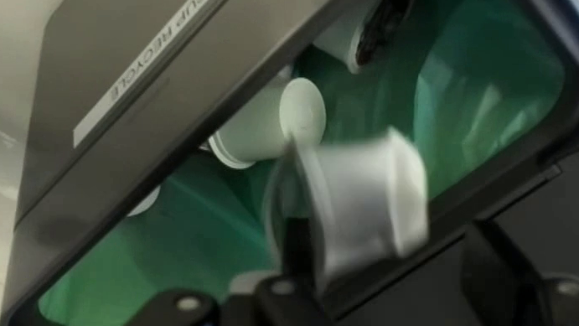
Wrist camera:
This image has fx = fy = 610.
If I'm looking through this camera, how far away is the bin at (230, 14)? Roughly 198 mm.
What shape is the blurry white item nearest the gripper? It's roughly cylindrical, like a cup.
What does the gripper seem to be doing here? It looks to be dropping a used cup into a recycling container.
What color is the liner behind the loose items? Green.
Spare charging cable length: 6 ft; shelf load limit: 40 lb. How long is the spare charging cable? The spare charging cable is 6 ft long.
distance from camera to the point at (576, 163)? Close to 217 mm.
